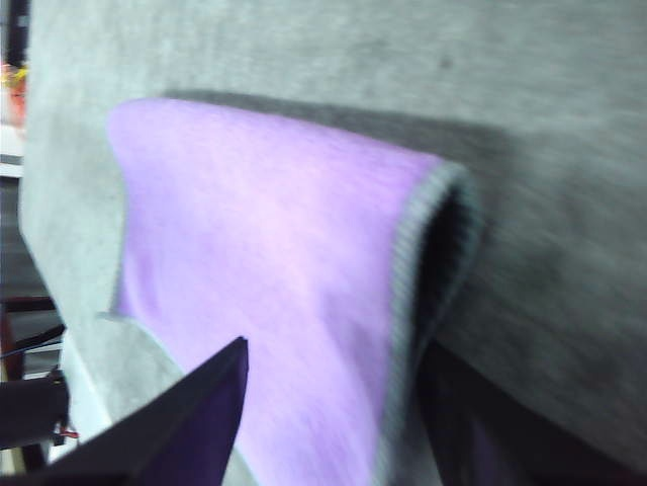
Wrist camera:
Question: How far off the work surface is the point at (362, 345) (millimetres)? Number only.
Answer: 18

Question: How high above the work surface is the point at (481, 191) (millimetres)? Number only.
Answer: 0

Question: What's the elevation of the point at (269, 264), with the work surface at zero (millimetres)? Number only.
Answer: 16

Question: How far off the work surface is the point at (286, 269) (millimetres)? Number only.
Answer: 17

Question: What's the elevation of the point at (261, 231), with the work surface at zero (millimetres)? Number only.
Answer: 18

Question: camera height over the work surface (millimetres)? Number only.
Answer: 102

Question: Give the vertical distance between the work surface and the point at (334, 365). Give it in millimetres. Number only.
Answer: 15

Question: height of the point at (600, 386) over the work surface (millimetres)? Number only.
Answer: 0

